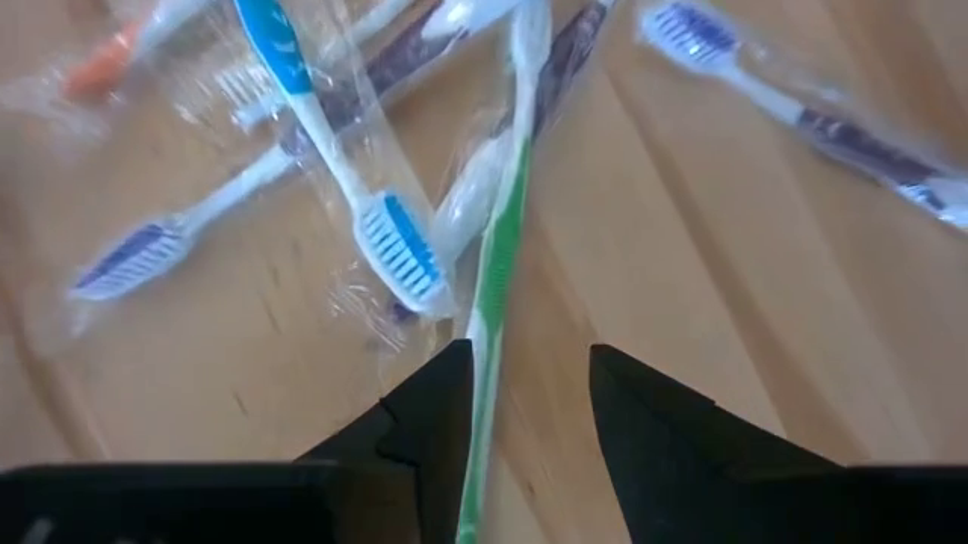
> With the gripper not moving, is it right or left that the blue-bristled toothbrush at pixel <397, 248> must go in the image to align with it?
right
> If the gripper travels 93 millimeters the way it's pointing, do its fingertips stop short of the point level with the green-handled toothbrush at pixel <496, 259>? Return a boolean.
false
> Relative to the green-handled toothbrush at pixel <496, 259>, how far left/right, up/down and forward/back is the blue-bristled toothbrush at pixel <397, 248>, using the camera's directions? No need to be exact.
left: 28 millimeters, up: 3 millimeters, back: 12 millimeters
